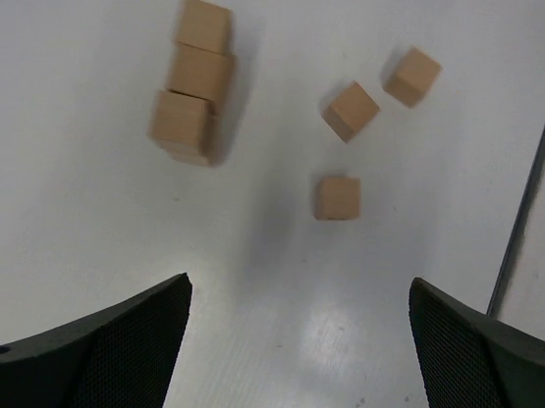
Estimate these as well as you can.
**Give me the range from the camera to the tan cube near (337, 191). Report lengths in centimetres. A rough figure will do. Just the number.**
29

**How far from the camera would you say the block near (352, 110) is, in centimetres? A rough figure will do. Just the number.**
30

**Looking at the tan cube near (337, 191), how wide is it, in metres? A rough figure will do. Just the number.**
0.03

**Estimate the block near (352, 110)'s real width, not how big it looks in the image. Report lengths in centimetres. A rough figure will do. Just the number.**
4

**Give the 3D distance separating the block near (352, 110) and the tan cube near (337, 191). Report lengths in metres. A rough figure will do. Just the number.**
0.06

